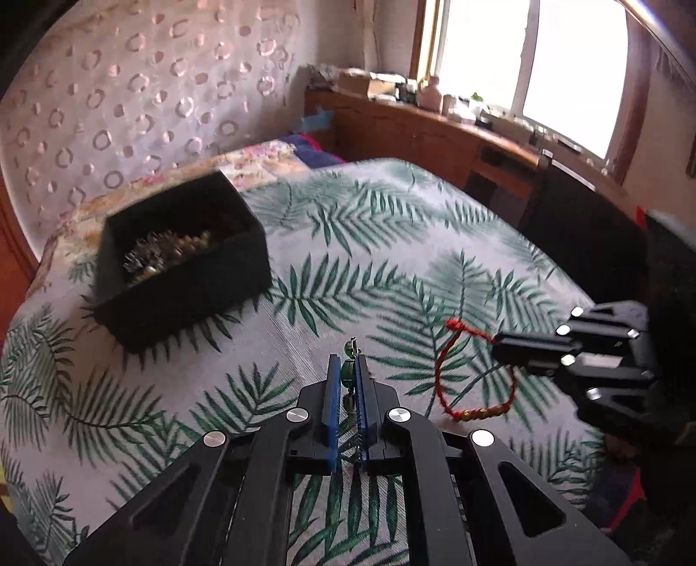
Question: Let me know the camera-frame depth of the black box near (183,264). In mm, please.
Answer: 135 mm

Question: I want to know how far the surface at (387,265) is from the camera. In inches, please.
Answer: 9 in

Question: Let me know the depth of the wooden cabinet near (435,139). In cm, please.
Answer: 114 cm

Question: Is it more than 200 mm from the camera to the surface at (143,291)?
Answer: no

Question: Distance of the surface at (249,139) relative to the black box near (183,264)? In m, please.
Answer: 2.05 m

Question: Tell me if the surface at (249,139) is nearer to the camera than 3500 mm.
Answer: yes

